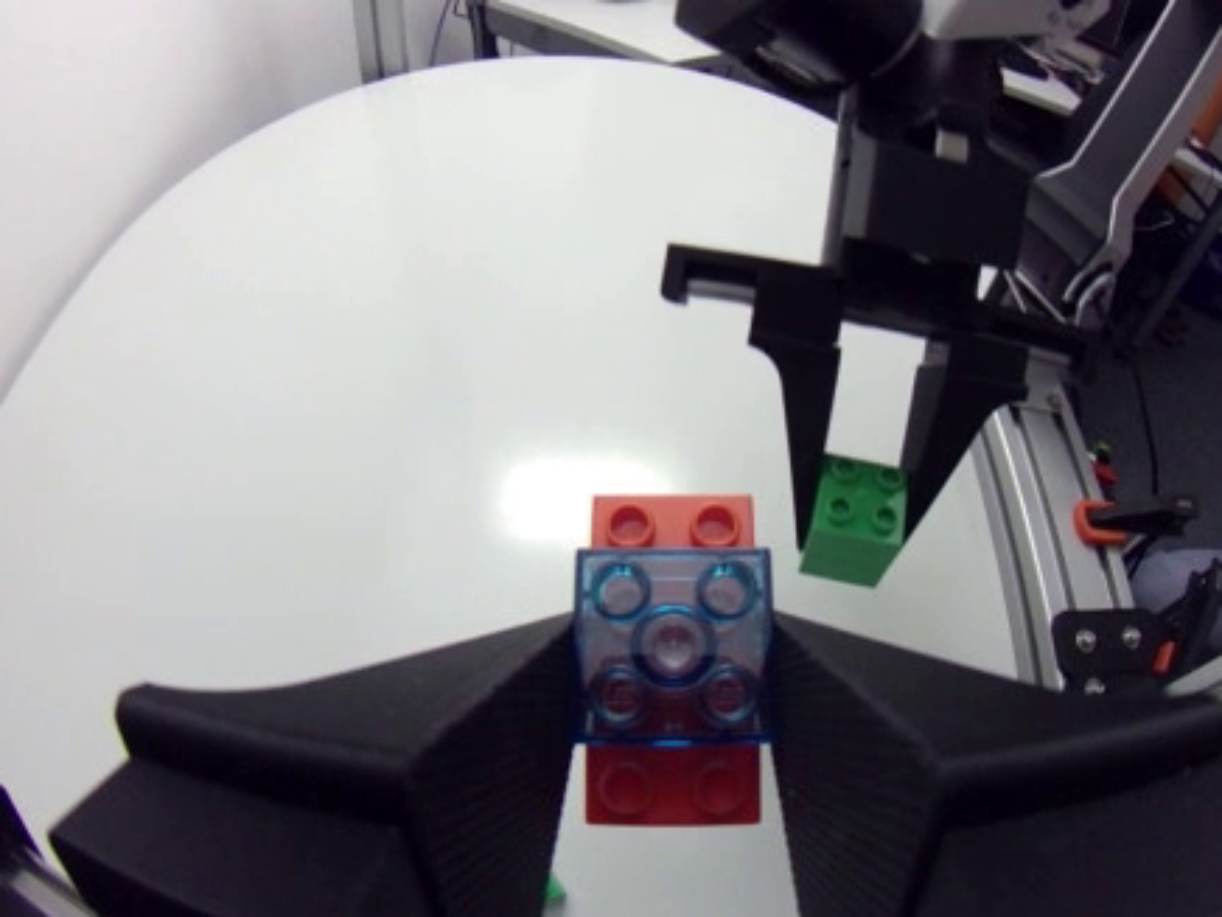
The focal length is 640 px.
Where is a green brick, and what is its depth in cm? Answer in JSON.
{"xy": [856, 520], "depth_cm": 20.6}
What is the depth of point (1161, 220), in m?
1.16
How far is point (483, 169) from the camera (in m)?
0.57
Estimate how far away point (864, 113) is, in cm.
18.7
